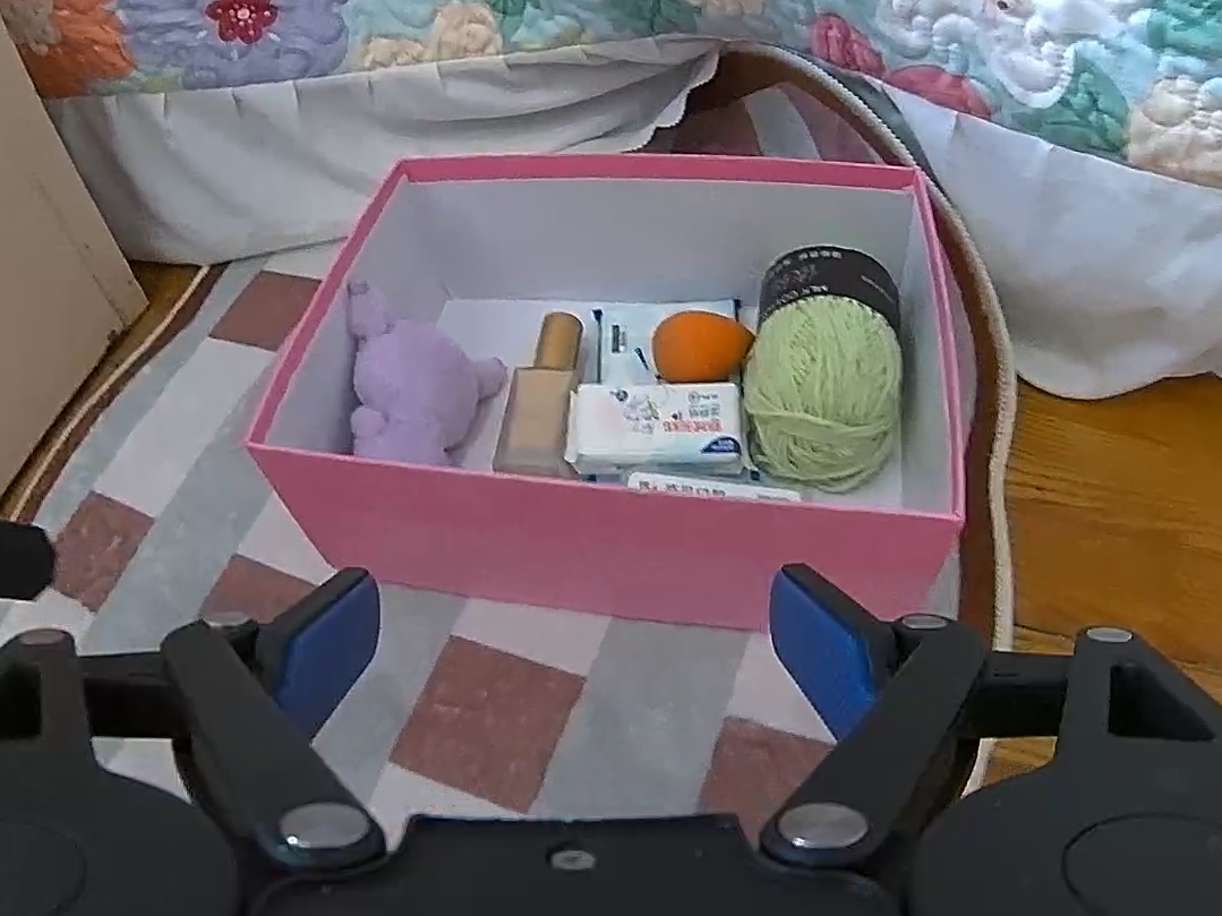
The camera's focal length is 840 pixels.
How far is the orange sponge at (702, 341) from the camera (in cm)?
42.0
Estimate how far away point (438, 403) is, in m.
0.413
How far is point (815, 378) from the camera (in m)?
0.360
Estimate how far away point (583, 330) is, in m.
0.486
